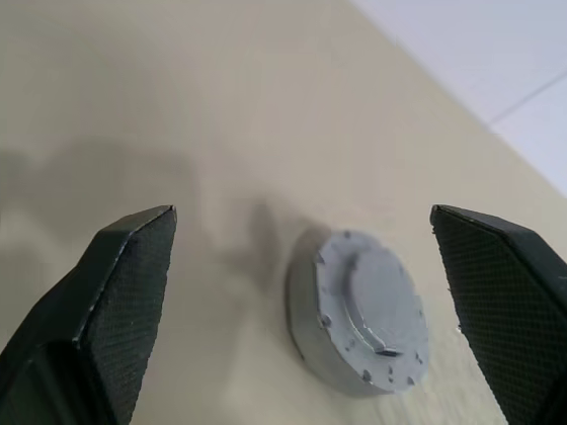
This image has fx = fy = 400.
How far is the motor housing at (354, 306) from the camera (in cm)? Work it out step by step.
Actual size ≈ 8.4 cm
Endpoints: (348, 231), (363, 396)
Size in pixels = √((363 − 348)² + (396 − 231)²) = 166 px
Distance = focal length × actual size / size in pixels = 400 × 8.4 / 166 = 20.2 cm
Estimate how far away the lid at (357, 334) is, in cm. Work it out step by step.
Actual size ≈ 8.4 cm
Endpoints: (346, 230), (365, 396)
Size in pixels = √((365 − 346)² + (396 − 230)²) = 167 px
Distance = focal length × actual size / size in pixels = 400 × 8.4 / 167 = 20.1 cm
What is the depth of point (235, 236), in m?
0.224
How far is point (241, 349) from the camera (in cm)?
18.8
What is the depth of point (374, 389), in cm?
18.6
